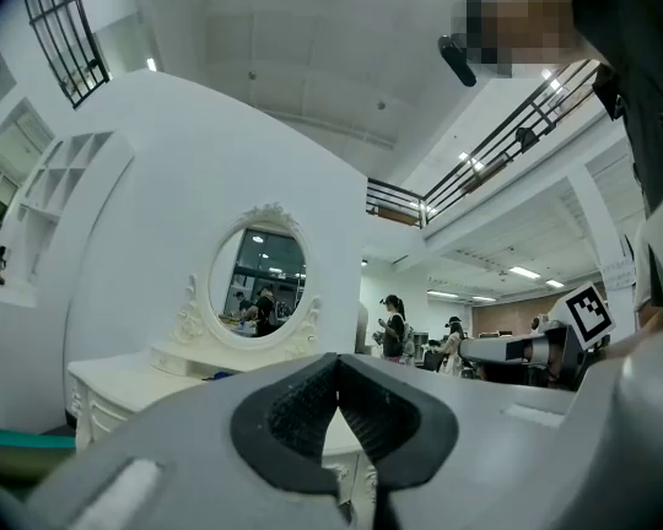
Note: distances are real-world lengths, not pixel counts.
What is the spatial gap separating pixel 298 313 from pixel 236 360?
0.338 metres

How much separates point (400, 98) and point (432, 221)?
3065mm

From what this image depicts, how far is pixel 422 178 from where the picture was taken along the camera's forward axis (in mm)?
4569

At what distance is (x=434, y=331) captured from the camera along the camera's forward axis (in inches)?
175.96

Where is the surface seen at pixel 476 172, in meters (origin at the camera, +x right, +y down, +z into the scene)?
(2.212, -1.413, 2.203)

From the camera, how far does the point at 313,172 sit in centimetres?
107.1

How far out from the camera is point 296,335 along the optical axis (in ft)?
2.566

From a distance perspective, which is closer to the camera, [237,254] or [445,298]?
[237,254]

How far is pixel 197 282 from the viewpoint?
2.414 feet

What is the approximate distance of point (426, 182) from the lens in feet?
15.339

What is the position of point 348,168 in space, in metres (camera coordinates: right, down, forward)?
(0.111, -0.653, 1.165)

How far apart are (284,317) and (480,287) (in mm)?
6258

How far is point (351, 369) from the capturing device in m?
0.088

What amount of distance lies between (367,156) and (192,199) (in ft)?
17.702

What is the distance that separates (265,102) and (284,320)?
5572 mm

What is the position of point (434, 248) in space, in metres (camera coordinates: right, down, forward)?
(1.837, -0.296, 3.060)

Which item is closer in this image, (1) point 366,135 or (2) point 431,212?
(2) point 431,212

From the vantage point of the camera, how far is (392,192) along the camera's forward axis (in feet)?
12.350

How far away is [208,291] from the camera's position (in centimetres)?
75.5

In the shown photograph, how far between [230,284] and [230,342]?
0.899 feet

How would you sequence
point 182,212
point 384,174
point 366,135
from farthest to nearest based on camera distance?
point 384,174 → point 366,135 → point 182,212

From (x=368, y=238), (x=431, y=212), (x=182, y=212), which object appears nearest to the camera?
(x=182, y=212)

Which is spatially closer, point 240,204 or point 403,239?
point 240,204
